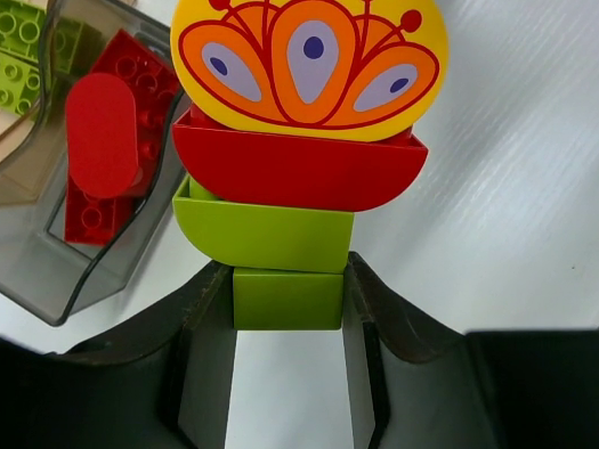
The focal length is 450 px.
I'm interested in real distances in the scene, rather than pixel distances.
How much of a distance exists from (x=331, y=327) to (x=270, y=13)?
8.7cm

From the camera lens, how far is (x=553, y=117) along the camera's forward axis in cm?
24.4

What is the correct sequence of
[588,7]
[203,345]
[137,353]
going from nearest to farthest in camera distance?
[137,353], [203,345], [588,7]

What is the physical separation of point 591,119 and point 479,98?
0.062 metres

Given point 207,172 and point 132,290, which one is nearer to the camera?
point 207,172

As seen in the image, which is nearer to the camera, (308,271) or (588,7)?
(308,271)

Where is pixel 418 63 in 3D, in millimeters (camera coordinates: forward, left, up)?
(99, -27, 37)

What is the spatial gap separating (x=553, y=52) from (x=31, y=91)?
307 millimetres

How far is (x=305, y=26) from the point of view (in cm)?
9.6

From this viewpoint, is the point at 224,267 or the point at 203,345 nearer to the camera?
the point at 203,345

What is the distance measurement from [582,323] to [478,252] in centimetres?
7.0

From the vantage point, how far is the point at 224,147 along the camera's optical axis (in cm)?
10.7

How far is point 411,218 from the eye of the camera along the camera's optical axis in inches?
10.29

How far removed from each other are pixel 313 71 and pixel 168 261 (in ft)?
0.704

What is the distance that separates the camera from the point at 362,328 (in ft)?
0.302

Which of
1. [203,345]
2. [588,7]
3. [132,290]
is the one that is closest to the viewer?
[203,345]

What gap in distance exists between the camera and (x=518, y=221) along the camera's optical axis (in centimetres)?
25.2

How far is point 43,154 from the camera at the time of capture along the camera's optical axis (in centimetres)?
26.9

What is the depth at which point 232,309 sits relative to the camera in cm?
13.1

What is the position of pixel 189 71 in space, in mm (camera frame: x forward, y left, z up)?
(100, 25, 35)

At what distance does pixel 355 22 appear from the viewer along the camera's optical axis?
95 mm

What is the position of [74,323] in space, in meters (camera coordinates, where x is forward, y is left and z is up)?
(0.301, 0.149, -0.065)

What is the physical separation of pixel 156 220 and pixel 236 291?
0.559 feet
